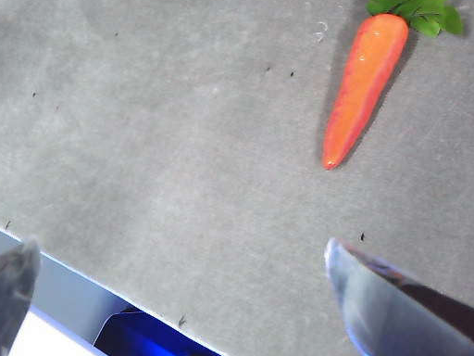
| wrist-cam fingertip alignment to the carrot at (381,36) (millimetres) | right by 160 / up by 50 |
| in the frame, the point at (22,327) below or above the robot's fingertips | below |
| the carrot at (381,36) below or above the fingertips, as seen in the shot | above |
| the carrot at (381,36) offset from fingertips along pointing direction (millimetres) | 245 |
